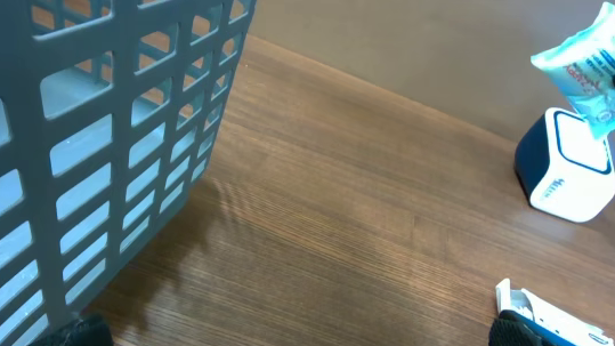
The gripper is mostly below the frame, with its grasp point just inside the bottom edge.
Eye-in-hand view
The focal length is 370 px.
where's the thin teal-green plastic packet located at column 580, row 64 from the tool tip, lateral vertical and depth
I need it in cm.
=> Should be 28.8 cm right, 3.2 cm up and 33.7 cm forward.
